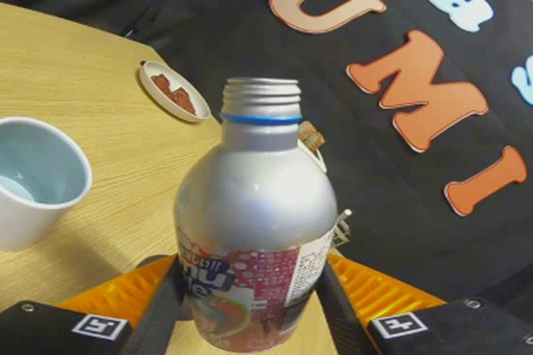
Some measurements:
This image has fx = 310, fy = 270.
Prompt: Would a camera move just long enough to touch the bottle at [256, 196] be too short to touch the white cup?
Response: Yes.

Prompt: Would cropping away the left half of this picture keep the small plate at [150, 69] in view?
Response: No.

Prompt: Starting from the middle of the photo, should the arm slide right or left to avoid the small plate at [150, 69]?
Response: Right.

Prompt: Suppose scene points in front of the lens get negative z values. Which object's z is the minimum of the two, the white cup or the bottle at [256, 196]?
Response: The white cup.

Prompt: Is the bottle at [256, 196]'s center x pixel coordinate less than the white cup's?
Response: No.

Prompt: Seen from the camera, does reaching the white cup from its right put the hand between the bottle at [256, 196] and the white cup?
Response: Yes.

